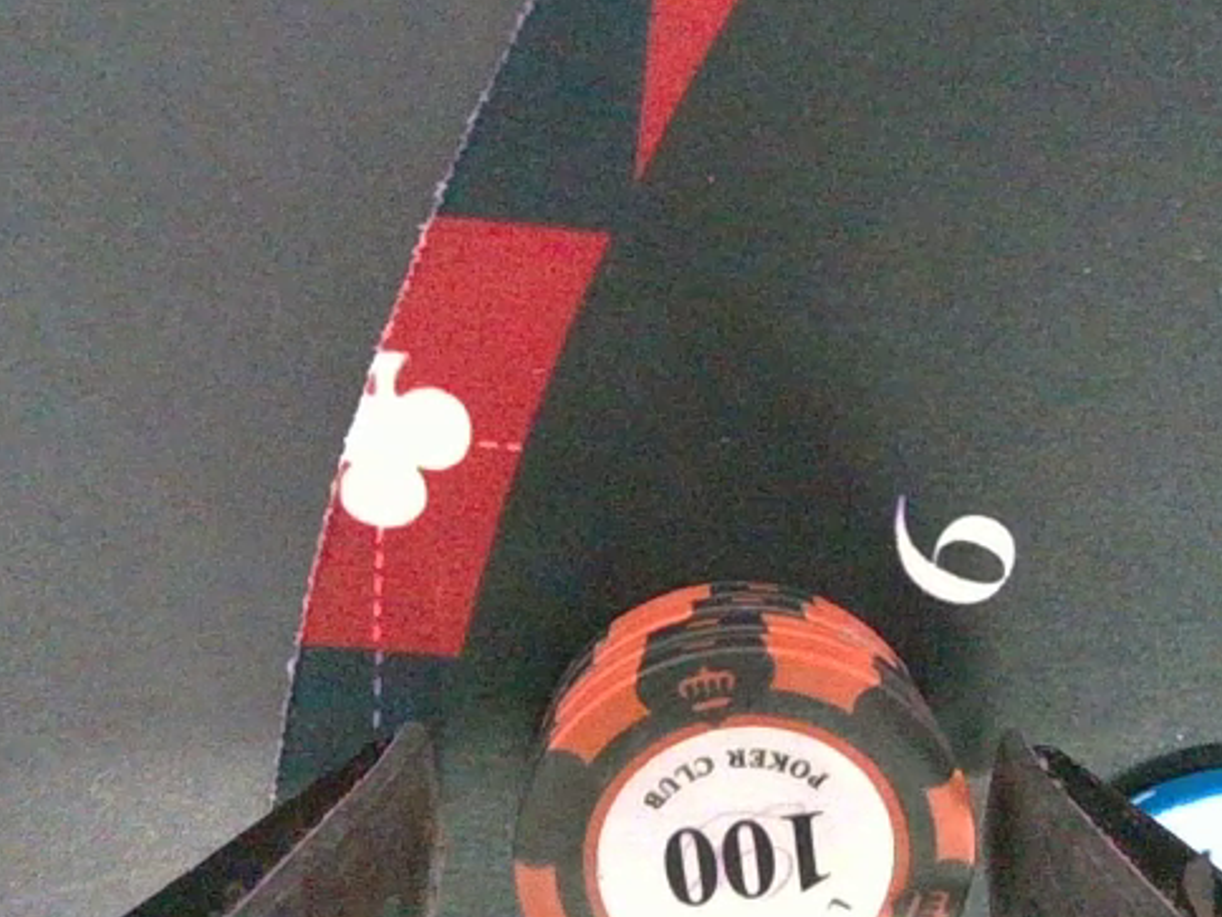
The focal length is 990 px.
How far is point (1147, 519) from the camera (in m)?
0.097
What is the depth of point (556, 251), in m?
0.089
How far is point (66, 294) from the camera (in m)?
0.090
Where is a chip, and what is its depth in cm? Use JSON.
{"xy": [748, 824], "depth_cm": 8.2}
